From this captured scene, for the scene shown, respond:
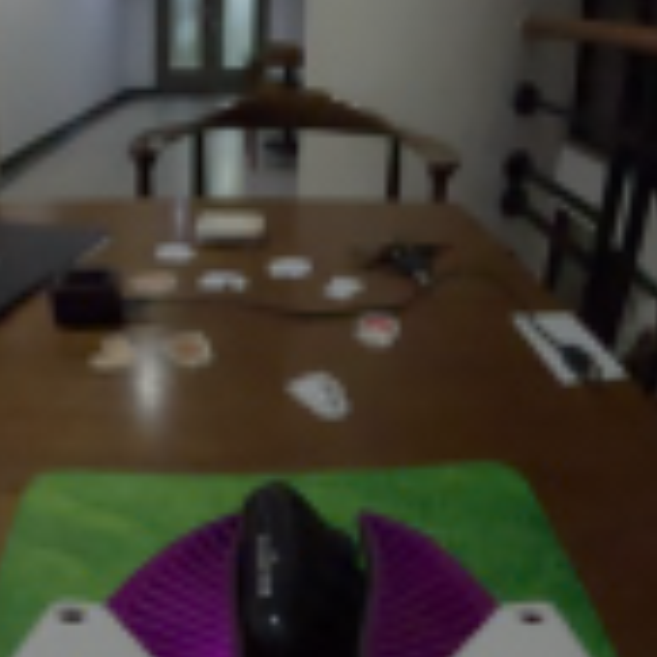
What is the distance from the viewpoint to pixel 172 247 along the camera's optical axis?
1.853 ft

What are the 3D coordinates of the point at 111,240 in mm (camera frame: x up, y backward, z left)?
(88, -571, 220)

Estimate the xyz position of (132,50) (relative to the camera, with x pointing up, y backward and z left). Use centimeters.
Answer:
(323.2, -611.8, 227.4)

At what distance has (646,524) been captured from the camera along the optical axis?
27.0 cm

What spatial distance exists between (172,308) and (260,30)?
22.059ft

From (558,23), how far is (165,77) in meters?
6.141

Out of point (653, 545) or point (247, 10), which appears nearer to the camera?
point (653, 545)

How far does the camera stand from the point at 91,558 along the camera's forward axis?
23.4cm

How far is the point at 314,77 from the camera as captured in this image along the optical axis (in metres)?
1.707

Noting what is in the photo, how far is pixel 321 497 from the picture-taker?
0.933 feet

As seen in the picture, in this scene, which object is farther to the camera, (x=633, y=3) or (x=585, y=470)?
(x=633, y=3)

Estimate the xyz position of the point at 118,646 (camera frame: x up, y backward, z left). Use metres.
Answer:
(-0.055, -0.086, 0.035)

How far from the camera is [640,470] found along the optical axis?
0.309 m

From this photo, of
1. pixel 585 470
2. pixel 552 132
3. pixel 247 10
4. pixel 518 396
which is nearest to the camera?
pixel 585 470

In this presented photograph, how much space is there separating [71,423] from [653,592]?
0.324 metres

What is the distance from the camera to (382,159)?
1.691m

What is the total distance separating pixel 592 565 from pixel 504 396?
0.145 m

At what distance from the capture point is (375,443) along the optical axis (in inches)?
12.90

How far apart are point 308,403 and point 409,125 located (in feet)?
4.314

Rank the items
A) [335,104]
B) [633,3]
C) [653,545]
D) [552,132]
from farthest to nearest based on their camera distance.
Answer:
[633,3]
[552,132]
[335,104]
[653,545]

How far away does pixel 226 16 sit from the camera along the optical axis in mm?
6093

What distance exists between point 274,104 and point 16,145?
3230mm
